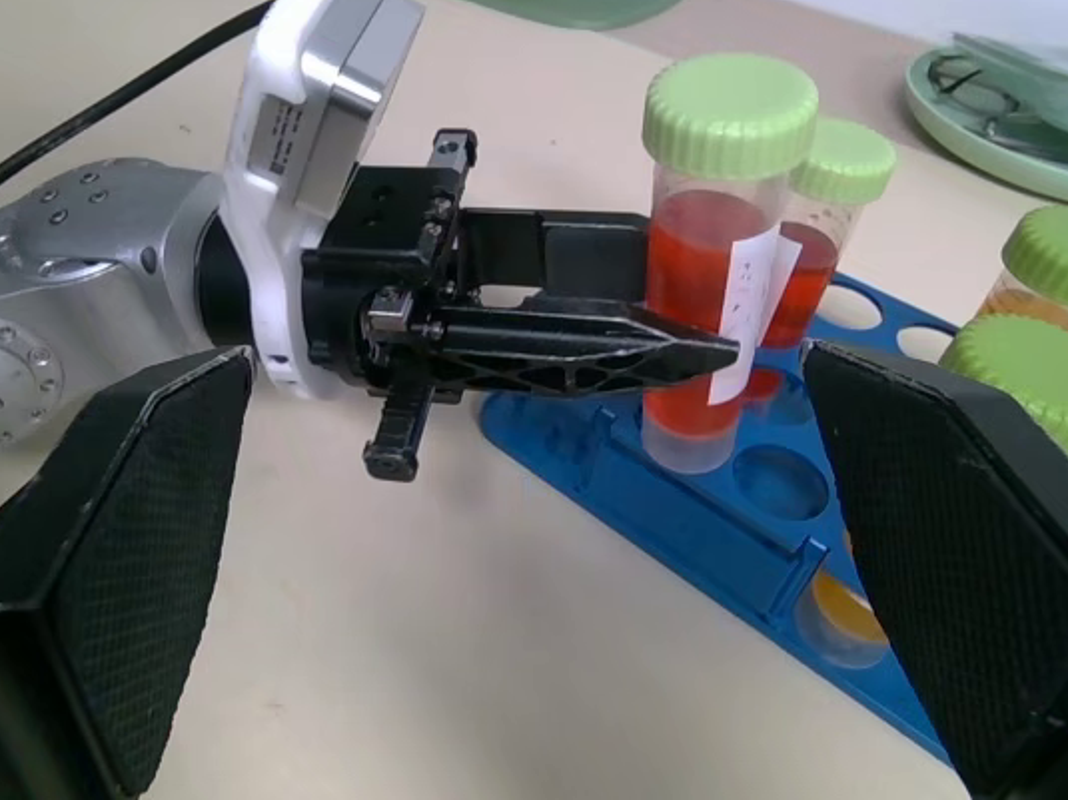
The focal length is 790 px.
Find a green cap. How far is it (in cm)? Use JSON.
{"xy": [727, 116], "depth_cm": 15.7}
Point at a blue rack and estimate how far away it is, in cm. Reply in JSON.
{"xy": [749, 529], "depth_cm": 22.4}
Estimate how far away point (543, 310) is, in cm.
19.4
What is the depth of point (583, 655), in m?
0.235
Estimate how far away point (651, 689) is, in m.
0.229
